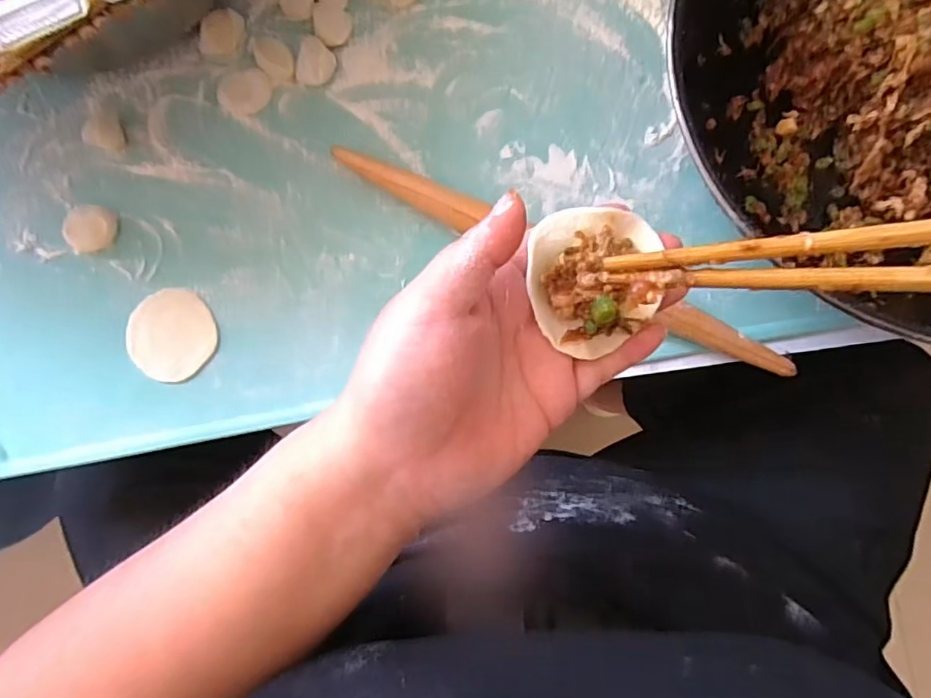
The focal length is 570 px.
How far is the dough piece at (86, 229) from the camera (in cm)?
38.7
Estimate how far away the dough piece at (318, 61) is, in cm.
39.5
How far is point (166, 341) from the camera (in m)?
0.38
